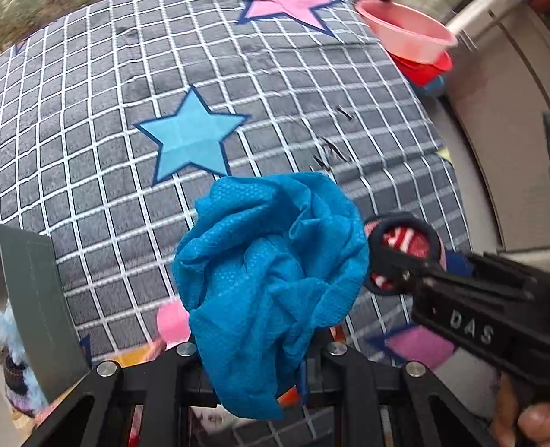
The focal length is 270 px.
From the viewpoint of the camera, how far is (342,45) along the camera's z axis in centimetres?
34.7

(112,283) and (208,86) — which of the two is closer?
(112,283)

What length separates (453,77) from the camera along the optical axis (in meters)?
0.988

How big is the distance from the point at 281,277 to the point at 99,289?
24.4 centimetres

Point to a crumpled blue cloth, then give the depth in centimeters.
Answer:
(271, 283), 7.2 centimeters

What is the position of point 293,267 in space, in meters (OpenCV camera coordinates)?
(0.005, 0.013, 0.076)

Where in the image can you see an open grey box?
[29, 283]

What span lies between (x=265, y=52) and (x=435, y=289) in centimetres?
35.0

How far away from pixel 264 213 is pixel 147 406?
0.208ft

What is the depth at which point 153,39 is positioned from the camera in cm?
27.7

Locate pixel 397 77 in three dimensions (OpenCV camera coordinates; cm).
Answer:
(20.8, -24.5, 36.1)

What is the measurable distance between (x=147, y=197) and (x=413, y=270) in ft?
0.816

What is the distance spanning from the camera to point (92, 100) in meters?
0.246

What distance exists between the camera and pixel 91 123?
0.243m

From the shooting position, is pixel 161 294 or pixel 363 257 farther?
pixel 161 294

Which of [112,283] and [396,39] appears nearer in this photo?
[112,283]

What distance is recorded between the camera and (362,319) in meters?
0.291

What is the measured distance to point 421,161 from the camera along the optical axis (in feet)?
1.143

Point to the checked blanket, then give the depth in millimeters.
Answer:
(93,110), 245 millimeters

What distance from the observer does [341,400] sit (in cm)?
6.1
